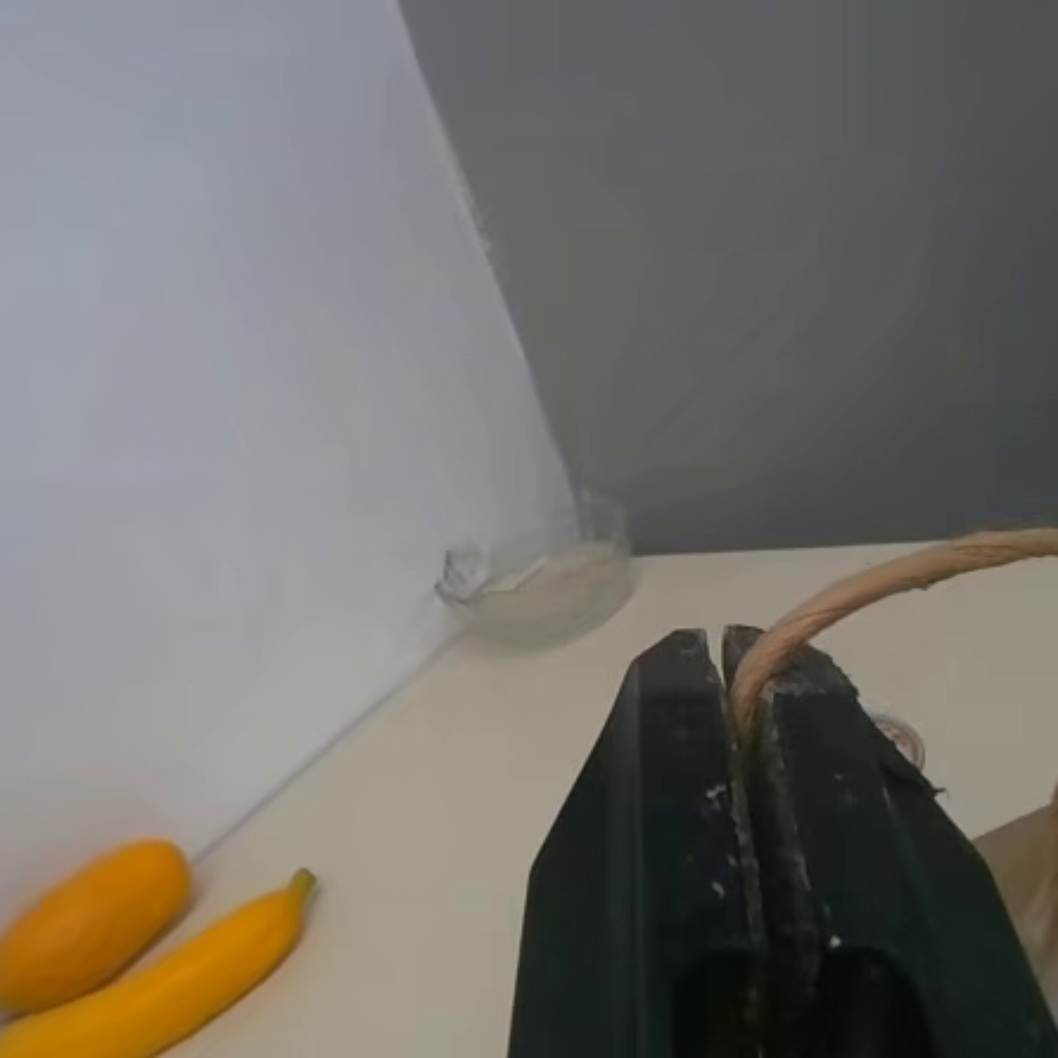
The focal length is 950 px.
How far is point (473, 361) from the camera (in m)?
0.848
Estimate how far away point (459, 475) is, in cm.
83.0
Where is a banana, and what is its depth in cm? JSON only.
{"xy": [60, 1049], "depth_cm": 46.2}
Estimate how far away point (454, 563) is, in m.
0.823
